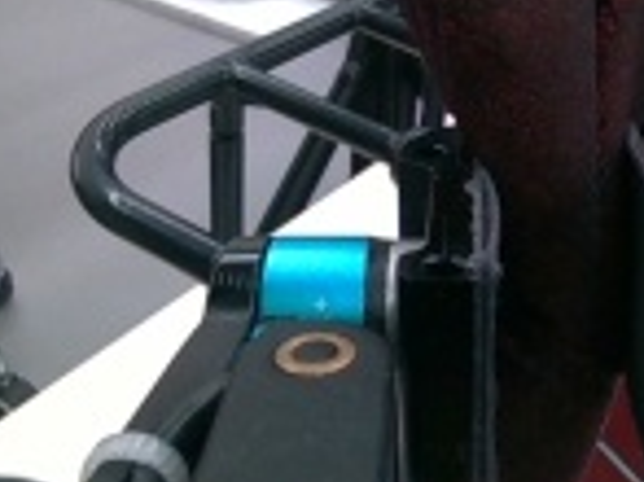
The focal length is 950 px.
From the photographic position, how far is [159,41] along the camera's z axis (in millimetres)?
2183

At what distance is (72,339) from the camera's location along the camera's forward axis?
1.383 metres

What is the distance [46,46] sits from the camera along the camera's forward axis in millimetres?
2145

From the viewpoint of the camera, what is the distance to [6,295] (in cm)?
145.4

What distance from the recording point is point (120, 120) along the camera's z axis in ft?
0.617
